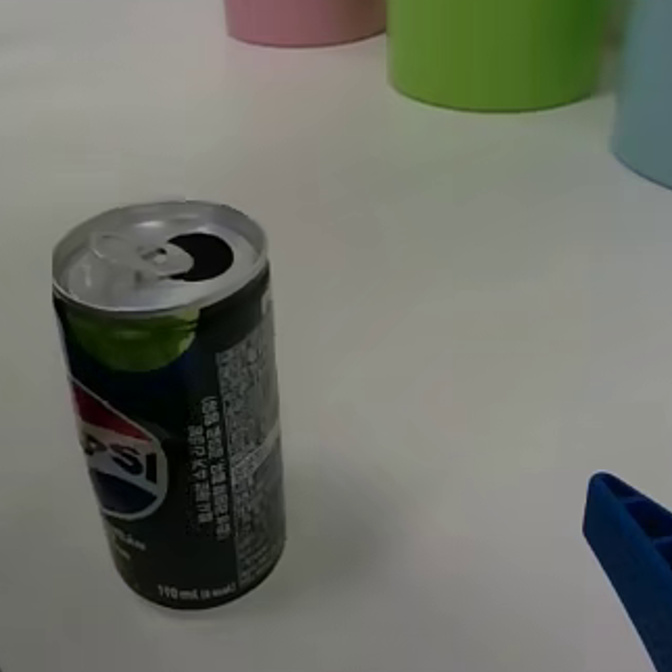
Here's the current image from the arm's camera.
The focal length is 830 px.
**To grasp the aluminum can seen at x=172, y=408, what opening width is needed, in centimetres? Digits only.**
5.0

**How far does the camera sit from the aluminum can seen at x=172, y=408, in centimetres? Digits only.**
18.8

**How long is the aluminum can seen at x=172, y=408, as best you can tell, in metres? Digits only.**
0.111

